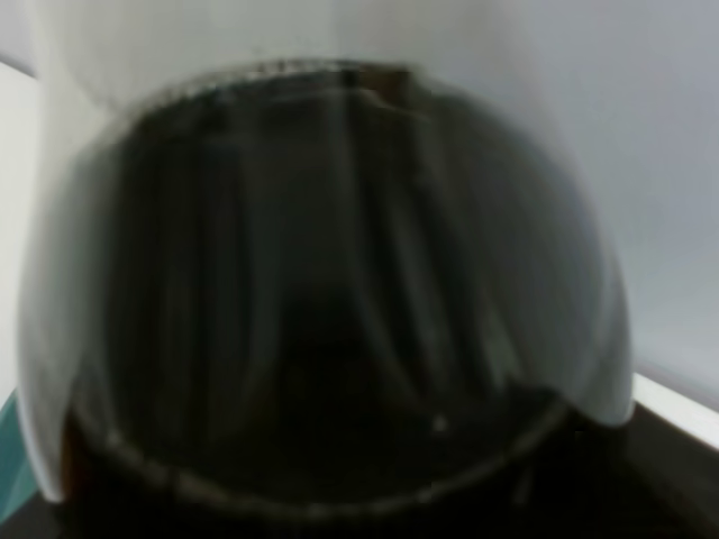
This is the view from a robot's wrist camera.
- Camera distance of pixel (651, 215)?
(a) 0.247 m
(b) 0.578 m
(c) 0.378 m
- (a) 0.247 m
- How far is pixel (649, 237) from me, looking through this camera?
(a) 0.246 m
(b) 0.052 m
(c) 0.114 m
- (a) 0.246 m
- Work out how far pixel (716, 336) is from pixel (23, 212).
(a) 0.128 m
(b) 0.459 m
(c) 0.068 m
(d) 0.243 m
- (d) 0.243 m
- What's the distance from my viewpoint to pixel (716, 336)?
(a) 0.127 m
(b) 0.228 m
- (b) 0.228 m
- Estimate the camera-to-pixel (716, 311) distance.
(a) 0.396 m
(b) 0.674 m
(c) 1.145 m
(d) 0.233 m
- (d) 0.233 m
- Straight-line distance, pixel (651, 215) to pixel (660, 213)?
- 0.003 m
